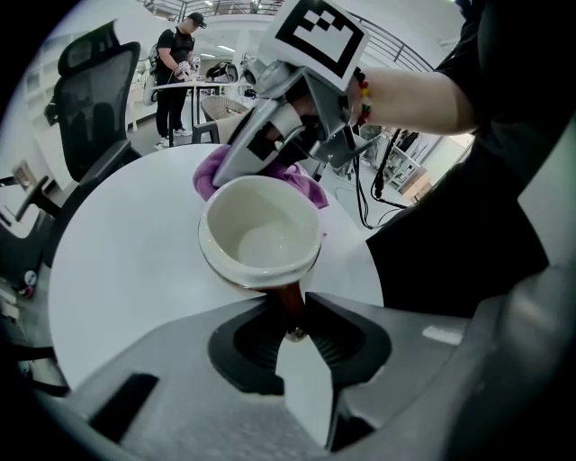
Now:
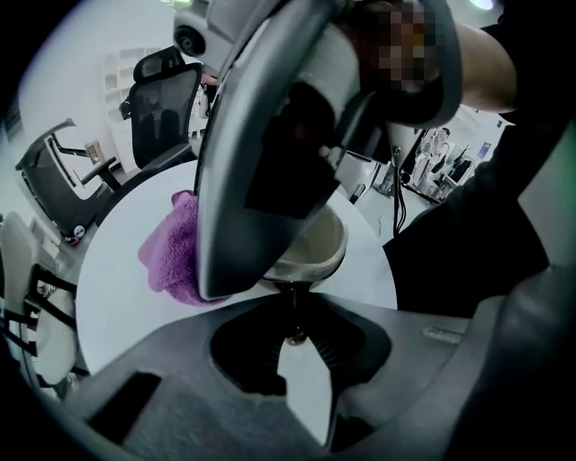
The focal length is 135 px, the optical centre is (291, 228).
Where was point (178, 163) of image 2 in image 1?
[119, 166]
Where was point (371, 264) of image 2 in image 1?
[348, 242]
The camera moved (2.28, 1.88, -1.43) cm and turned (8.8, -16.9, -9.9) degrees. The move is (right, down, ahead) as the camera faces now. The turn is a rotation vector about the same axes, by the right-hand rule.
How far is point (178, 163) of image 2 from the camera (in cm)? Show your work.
Same point in image 1: (119, 166)
Lens distortion: too large to triangulate
Depth by eye: about 39.3 cm
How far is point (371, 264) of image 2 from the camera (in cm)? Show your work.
Same point in image 1: (348, 242)
Lens distortion: too large to triangulate
Depth by eye: about 18.4 cm
